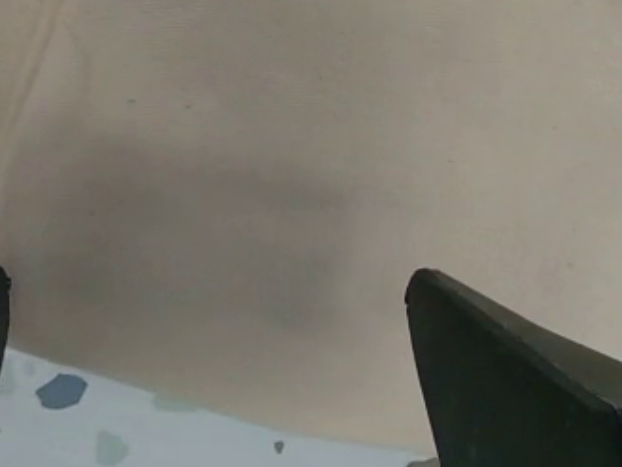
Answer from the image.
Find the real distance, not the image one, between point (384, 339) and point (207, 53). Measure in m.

0.089 m

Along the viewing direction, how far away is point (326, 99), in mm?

163 mm

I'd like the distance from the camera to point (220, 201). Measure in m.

0.169 m

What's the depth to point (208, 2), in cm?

14.8 cm

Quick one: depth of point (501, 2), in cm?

16.3 cm

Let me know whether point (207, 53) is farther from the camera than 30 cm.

No

